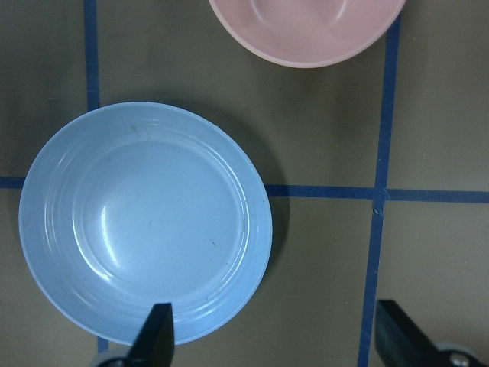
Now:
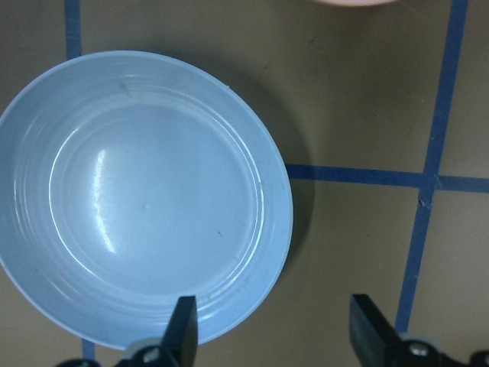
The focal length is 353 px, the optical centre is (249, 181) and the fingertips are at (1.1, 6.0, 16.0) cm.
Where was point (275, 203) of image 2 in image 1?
[258, 216]
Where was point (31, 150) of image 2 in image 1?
[59, 181]
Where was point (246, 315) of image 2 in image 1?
[237, 310]
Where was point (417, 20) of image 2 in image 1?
[360, 71]
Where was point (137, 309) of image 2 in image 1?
[145, 311]
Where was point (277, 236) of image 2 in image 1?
[261, 243]
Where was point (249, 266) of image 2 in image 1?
[239, 270]
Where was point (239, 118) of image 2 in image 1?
[226, 150]
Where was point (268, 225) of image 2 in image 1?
[253, 234]
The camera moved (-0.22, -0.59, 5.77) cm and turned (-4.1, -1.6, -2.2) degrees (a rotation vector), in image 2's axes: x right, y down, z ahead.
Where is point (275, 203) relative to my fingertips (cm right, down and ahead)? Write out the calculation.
Match in image 1: (258, 216)
Lens distortion: small
Corrected for the turn = (258, 216) rotated by (4.1, 1.6, 2.2) degrees = (267, 191)
Disparity in y = 191 − 203 = -12 px
Pixels from centre = 191 − 181 = 10 px
Depth = (focal length × move down − pixels from centre × move ahead) / disparity = (353 × (-0.59) − 10 × 5.77) / (-12) = (-208.27 − 57.7) / (-12) = -265.97 / (-12) = 22.2 cm
Right of the camera = (x − centre x) × depth / focal length = (275 − 249) × 22.2 / 353 = 1.6 cm
Down from the camera = (y − centre y) × depth / focal length = (203 − 181) × 22.2 / 353 = 1.4 cm
Offset = (right, down, depth) − fingertips = (1.6, 1.4, 22.2) − (1.1, 6.0, 16.0) = (0.5, -4.6, 6.2) cm
Between the fingers? no
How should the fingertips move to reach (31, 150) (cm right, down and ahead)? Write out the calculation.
Match in image 1: (59, 181)
Lens distortion: small
Corrected for the turn = (59, 181) rotated by (4.1, 1.6, 2.2) degrees = (72, 149)
Disparity in x = 72 − 31 = 41 px
Pixels from centre = 72 − 249 = -177 px
Depth = (focal length × move right − pixels from centre × move ahead) / disparity = (353 × (-0.22) − (-177) × 5.77) / 41 = (-77.66 − (-1021.29)) / 41 = 943.63 / 41 = 23.0 cm
Right of the camera = (x − centre x) × depth / focal length = (31 − 249) × 23.0 / 353 = -14.2 cm
Down from the camera = (y − centre y) × depth / focal length = (150 − 181) × 23.0 / 353 = -2.0 cm
Offset = (right, down, depth) − fingertips = (-14.2, -2.0, 23.0) − (1.1, 6.0, 16.0) = (-15.3, -8.0, 7.0) cm
Between the fingers? no
